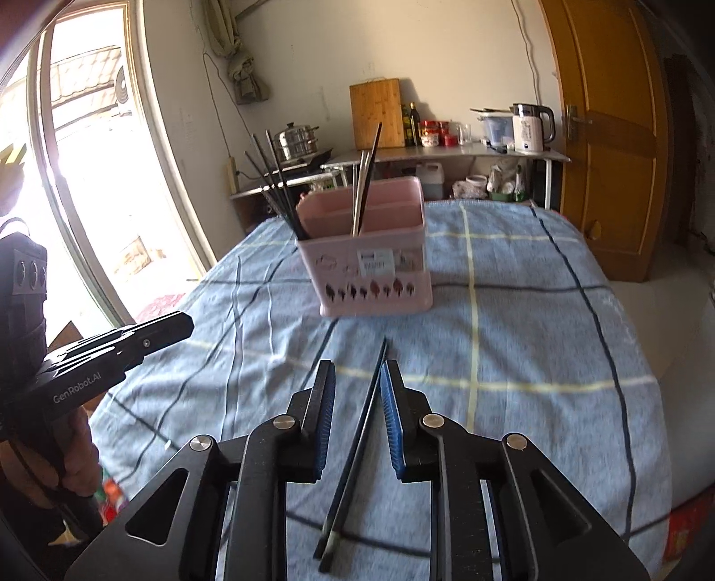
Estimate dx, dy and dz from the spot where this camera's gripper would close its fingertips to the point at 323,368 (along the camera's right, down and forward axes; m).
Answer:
(-0.015, -0.008, -0.017)

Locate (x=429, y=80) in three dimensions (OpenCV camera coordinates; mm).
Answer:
(417, -1249, 1149)

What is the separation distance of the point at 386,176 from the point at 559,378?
60.35 inches

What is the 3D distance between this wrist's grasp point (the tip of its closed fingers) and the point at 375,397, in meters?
0.13

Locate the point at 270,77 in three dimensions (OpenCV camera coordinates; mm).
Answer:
(-574, -1505, 1332)

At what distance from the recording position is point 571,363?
210 millimetres

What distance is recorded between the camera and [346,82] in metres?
1.29

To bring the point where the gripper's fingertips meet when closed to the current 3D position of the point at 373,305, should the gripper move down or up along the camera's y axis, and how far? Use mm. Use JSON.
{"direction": "up", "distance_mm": 30}

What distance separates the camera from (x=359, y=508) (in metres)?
0.17

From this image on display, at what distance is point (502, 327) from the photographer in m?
0.27

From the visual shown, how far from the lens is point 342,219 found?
0.32 m

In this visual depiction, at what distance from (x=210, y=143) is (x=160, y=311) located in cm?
151.1

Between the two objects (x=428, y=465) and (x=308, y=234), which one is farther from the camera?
(x=308, y=234)

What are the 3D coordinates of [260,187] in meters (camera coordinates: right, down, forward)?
(-0.542, -0.638, 1.406)

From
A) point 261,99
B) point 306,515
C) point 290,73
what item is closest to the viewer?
point 306,515

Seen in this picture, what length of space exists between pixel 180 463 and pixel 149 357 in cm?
44.2

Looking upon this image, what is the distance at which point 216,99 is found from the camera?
1182 mm

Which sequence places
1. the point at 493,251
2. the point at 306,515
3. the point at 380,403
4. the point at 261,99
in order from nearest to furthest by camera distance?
the point at 306,515
the point at 380,403
the point at 493,251
the point at 261,99

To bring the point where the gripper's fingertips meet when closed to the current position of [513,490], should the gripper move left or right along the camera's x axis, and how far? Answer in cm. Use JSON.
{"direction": "right", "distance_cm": 3.8}

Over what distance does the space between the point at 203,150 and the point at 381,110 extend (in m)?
1.05

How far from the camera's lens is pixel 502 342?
0.840ft

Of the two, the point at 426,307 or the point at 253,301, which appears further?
the point at 253,301

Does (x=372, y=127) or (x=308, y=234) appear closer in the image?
(x=308, y=234)

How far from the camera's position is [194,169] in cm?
120.7

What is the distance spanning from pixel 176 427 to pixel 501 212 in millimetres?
662

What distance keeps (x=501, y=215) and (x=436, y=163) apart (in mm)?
1073

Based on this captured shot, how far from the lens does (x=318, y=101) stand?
1.41 metres
